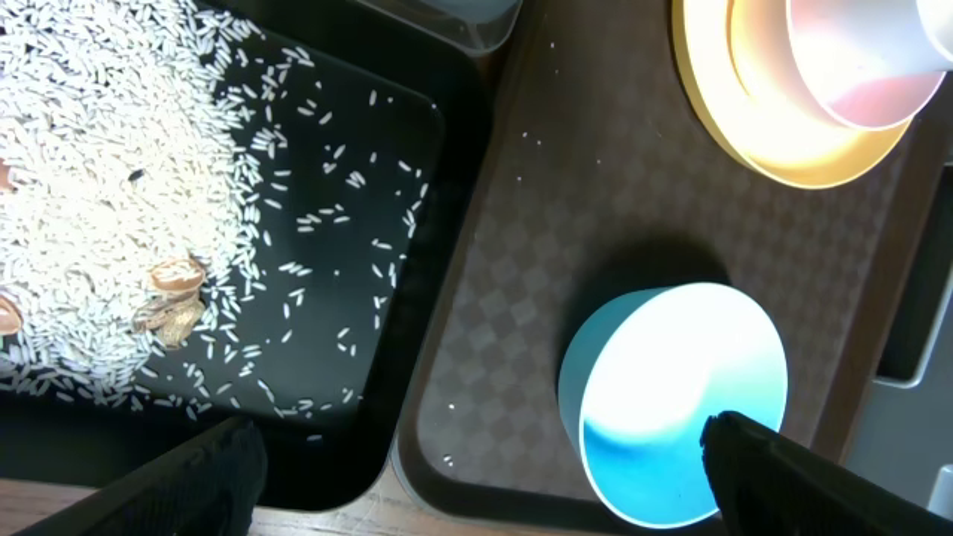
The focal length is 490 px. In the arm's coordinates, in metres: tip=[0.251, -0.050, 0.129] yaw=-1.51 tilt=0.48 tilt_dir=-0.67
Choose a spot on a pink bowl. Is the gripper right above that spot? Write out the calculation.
Pink bowl: at (871, 67)
Going straight down, the gripper lands at: (380, 312)
Error right in the picture ≈ 0.215 m
Error up in the picture ≈ 0.113 m
Picture right, in the arm's axes = (cos(yaw), sin(yaw)) = (cos(-1.51), sin(-1.51)) = (0.061, -0.998)
Picture up, in the arm's axes = (-sin(yaw), cos(yaw)) = (0.998, 0.061)
Move = error right × picture right + error up × picture up = 0.215 × (0.061, -0.998) + 0.113 × (0.998, 0.061) = (0.126, -0.208) m
New position = tip + move = (0.251, -0.050) + (0.126, -0.208) = (0.377, -0.258) m
Length of the move = √(0.126² + (-0.208)²) = 0.243 m
Lined up (within 0.02 m)? 0.243 ≥ 0.02, so no
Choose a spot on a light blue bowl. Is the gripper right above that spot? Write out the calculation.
Light blue bowl: at (679, 401)
Going straight down, the gripper lands at: (380, 312)
Error right in the picture ≈ 0.169 m
Error up in the picture ≈ -0.060 m
Picture right, in the arm's axes = (cos(yaw), sin(yaw)) = (cos(-1.51), sin(-1.51)) = (0.061, -0.998)
Picture up, in the arm's axes = (-sin(yaw), cos(yaw)) = (0.998, 0.061)
Move = error right × picture right + error up × picture up = 0.169 × (0.061, -0.998) + (-0.060) × (0.998, 0.061) = (-0.050, -0.172) m
New position = tip + move = (0.251, -0.050) + (-0.050, -0.172) = (0.201, -0.222) m
Length of the move = √((-0.050)² + (-0.172)²) = 0.179 m
Lined up (within 0.02 m)? 0.179 ≥ 0.02, so no
